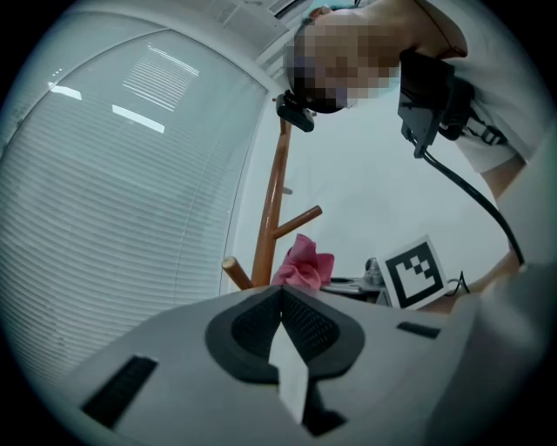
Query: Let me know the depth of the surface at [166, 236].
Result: It's 0.357 m away.
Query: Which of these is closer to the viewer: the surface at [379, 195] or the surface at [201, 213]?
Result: The surface at [379, 195] is in front.
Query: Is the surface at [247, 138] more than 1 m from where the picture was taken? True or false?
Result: False
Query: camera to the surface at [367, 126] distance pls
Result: Depth: 0.426 m.
